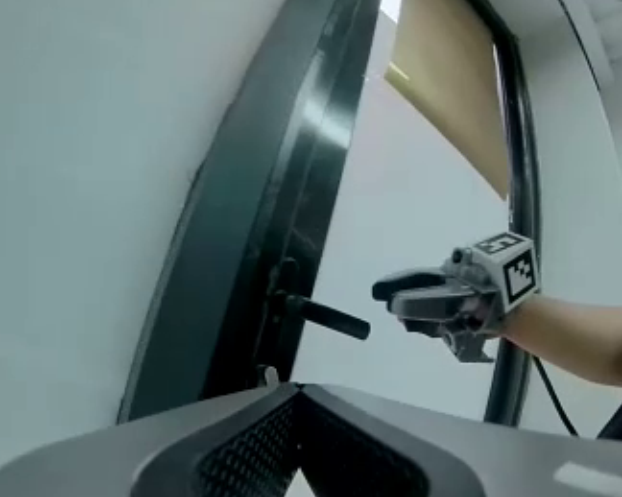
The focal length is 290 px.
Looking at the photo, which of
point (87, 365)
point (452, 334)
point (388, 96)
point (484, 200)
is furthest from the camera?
point (484, 200)

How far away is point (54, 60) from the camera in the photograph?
234 mm

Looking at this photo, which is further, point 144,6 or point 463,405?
point 463,405

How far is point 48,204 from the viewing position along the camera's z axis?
0.778 ft

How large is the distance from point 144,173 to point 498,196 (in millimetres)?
890

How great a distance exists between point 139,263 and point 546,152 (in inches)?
50.25

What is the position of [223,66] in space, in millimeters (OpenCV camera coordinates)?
(-119, -255, 353)

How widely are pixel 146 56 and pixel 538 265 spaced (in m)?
1.114

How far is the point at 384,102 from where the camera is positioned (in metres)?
0.526

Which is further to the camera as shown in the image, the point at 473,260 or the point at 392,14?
the point at 392,14

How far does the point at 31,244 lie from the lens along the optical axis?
0.740ft

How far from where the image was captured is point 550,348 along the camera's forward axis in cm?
29.5

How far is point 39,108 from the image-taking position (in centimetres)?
22.8

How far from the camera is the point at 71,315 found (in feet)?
0.801

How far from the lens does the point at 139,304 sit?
28.4cm

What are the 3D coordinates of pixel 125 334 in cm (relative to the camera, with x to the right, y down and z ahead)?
(-20.0, 9.4, 27.3)

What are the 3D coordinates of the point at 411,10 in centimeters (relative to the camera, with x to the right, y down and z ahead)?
(27.1, -62.3, 61.6)

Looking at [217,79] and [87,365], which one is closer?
[87,365]

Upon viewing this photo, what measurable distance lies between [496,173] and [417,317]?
0.706 m

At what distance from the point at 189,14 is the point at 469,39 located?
37.50 inches

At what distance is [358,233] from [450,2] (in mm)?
975

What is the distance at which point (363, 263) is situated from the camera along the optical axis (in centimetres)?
47.2

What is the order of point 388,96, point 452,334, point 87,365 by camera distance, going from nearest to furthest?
point 87,365
point 452,334
point 388,96
